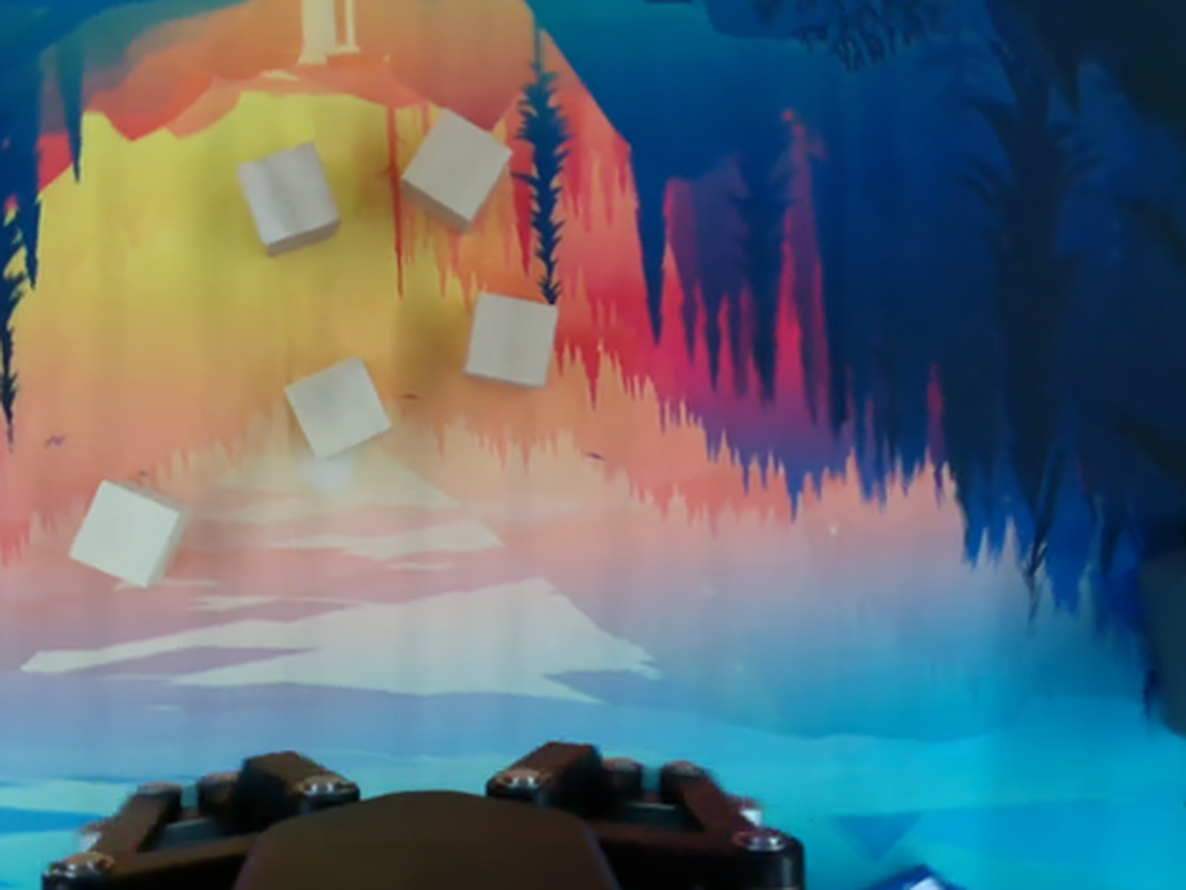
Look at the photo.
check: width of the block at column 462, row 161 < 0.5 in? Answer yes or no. No
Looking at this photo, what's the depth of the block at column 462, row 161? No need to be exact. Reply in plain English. From where the picture was taken, the block at column 462, row 161 is about 42 cm away.
